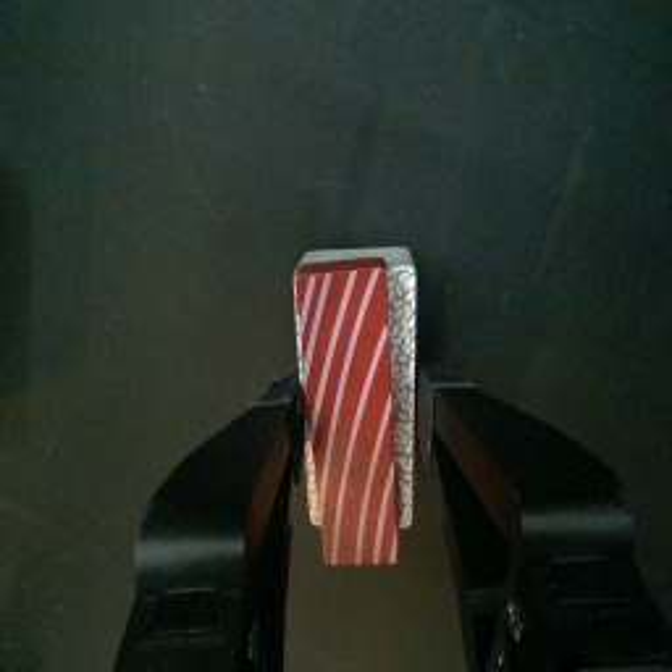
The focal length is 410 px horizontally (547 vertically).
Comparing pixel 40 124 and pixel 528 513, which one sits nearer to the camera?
pixel 528 513

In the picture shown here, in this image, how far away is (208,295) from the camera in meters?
0.158

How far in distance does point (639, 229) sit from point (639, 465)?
0.219 feet

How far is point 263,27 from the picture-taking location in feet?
0.430

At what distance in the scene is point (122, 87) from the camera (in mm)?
142

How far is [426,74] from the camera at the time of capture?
12.8 cm

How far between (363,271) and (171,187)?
79 millimetres

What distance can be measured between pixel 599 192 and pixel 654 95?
0.024 m

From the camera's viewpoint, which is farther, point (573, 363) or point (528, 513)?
point (573, 363)

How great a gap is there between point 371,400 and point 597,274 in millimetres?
84

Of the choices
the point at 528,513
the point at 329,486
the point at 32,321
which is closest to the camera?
the point at 528,513

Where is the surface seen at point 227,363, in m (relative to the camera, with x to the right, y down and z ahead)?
(-0.044, 0.005, 0.165)

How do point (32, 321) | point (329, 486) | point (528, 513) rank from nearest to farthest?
point (528, 513) < point (329, 486) < point (32, 321)

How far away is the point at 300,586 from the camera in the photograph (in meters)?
0.190

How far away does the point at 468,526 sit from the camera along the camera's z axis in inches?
4.32

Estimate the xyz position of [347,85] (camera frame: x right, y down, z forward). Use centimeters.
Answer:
(0.4, -6.3, 13.2)

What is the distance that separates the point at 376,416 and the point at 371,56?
0.084 metres

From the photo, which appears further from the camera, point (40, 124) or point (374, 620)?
point (374, 620)

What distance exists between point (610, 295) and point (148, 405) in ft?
0.588

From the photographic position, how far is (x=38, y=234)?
0.161 meters

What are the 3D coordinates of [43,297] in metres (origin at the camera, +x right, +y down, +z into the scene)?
(-0.121, -0.015, 0.168)

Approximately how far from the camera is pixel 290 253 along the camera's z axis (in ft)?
0.489

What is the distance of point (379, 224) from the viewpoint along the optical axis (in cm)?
14.2
